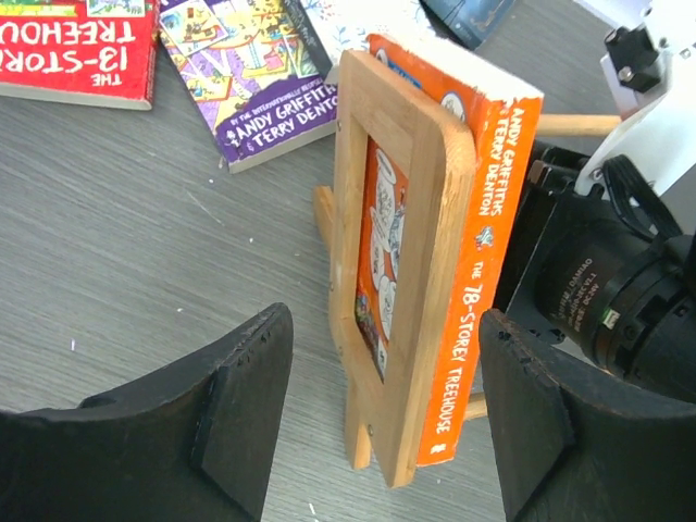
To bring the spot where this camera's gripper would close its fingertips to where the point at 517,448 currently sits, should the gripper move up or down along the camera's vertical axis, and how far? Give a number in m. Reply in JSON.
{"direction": "down", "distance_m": 0.022}

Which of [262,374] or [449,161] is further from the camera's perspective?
[449,161]

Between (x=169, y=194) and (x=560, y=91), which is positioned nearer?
(x=169, y=194)

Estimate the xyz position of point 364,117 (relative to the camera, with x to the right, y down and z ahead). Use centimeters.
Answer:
(0.9, -7.0, 23.0)

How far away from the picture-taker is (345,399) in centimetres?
36.5

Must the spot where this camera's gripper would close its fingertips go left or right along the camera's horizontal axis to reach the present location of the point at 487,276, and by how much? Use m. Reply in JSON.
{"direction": "right", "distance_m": 0.045}

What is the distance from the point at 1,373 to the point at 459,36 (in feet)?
1.478

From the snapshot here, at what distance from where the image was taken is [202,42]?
14.78 inches

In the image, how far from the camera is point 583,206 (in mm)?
195

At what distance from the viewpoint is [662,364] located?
15.3 centimetres

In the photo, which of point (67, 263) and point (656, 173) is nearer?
point (656, 173)

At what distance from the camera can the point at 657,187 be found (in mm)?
199

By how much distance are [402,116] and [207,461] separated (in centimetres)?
14.4

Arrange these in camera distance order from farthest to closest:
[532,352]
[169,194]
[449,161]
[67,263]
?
[169,194], [67,263], [449,161], [532,352]

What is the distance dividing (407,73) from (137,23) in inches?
9.89

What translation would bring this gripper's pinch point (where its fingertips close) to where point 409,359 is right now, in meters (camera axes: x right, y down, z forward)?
(0.016, 0.025, 0.057)

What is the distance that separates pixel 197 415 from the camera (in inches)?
3.12

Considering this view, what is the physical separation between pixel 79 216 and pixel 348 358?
21.7 centimetres

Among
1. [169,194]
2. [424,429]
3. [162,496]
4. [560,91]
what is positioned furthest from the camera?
[560,91]

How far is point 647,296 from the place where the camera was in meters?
0.163

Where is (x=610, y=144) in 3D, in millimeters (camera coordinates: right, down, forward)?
(110, -49, 187)

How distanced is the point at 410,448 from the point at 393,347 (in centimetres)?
5.5

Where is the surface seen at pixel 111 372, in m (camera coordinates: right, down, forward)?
(-0.161, 0.076, 0.335)

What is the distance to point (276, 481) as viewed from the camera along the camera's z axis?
0.343 metres

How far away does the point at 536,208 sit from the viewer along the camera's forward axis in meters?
0.198

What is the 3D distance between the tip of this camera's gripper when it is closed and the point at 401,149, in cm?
7.5

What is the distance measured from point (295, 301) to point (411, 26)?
26.0cm
